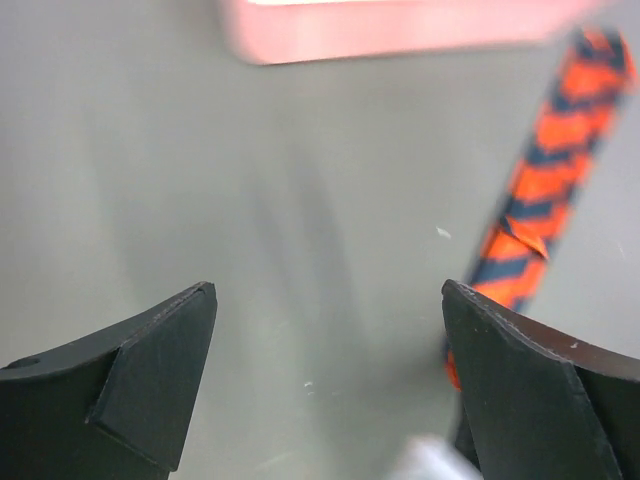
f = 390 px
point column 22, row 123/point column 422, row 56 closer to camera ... Point column 22, row 123.
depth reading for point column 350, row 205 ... 11.8 inches.
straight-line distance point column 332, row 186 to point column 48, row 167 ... 7.5 inches.
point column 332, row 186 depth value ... 11.7 inches.
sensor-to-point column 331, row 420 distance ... 10.9 inches.
